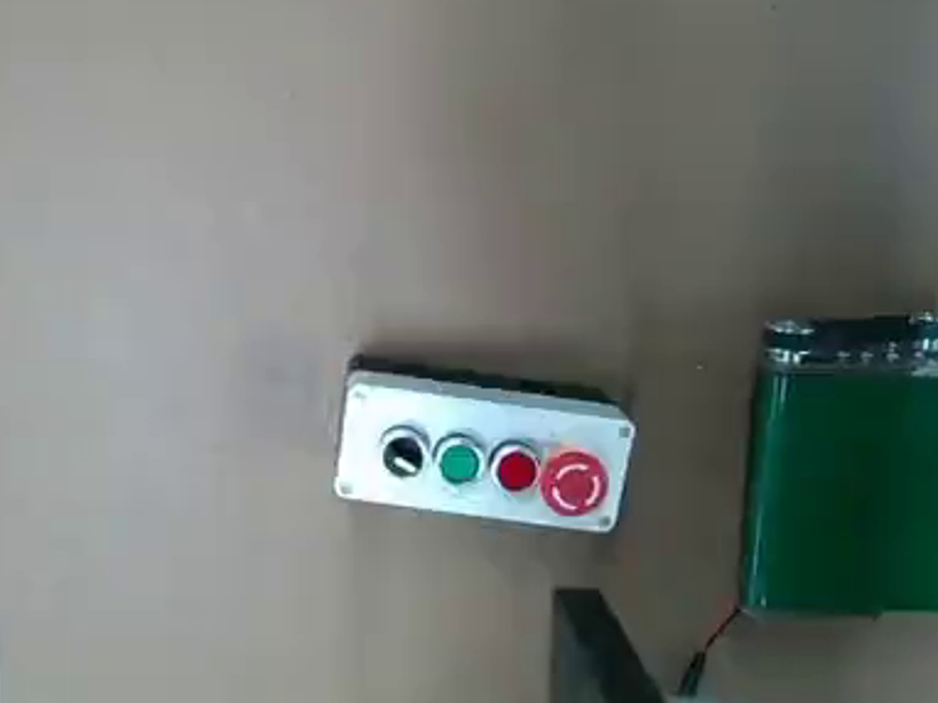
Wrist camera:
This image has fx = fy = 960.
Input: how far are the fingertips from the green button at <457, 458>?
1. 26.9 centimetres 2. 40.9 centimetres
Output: 2
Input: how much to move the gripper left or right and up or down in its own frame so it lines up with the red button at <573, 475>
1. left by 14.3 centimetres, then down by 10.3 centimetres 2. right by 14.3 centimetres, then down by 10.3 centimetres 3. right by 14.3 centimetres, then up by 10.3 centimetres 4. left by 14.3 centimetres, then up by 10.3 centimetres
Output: 2
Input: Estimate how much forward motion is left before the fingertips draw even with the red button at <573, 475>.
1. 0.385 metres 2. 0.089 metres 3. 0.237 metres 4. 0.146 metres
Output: 1
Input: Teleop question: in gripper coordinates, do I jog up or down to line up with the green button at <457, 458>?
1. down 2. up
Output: 1
